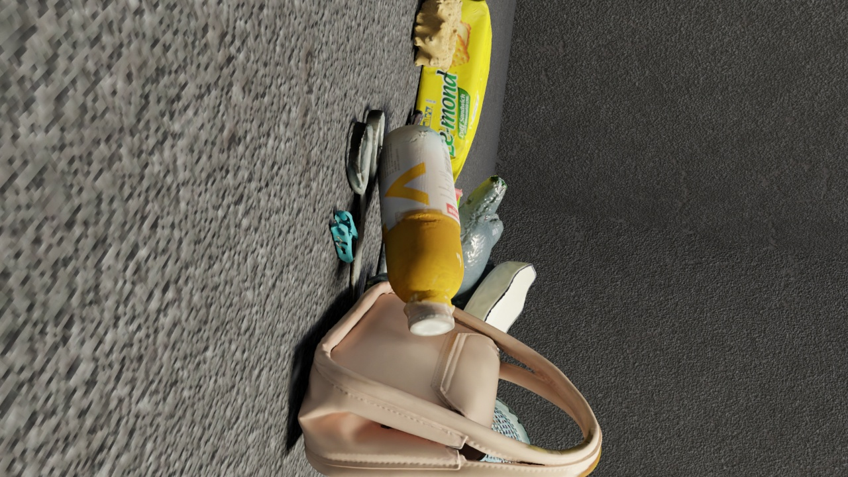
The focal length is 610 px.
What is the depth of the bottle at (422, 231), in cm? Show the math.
Edges: (410, 125), (430, 336)
Actual span ≈ 18.3 cm
Apparent span = √((430 − 410)² + (336 − 125)²) = 212 px
Distance = focal length × actual span / apparent span = 610 × 18.3 / 212 = 52.7 cm
